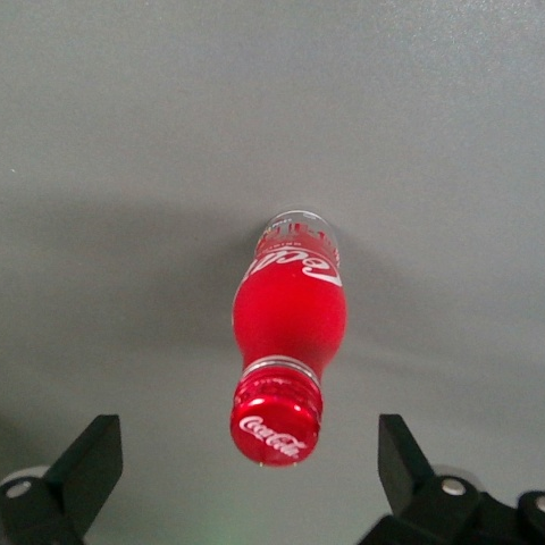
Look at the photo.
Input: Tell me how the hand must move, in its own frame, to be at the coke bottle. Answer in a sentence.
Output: That's 16 mm right, 38 mm up and 3 mm forward.
